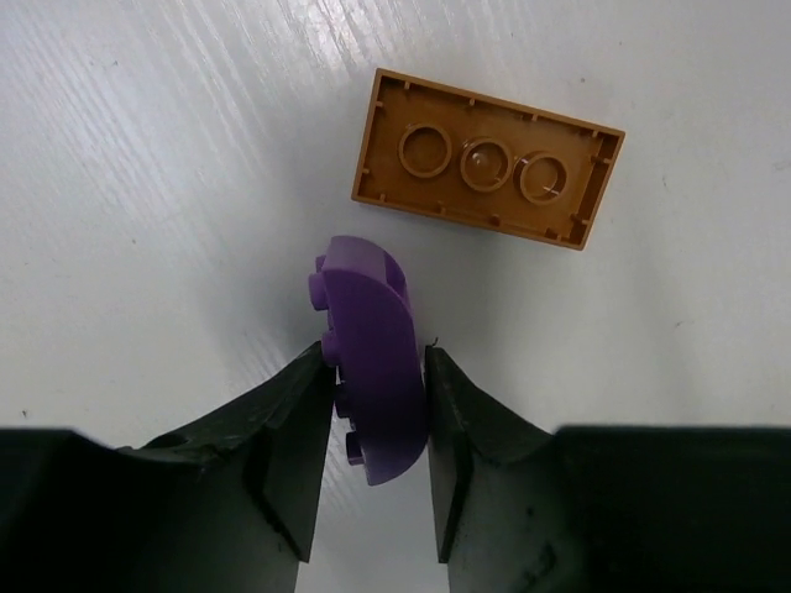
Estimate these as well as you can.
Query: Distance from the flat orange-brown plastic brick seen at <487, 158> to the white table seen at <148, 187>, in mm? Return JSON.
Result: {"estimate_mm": 91}
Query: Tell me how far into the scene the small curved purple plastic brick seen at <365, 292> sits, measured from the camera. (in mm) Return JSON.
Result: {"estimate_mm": 114}
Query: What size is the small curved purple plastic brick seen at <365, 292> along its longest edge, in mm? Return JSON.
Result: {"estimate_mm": 68}
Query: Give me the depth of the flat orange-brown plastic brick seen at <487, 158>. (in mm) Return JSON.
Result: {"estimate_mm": 125}
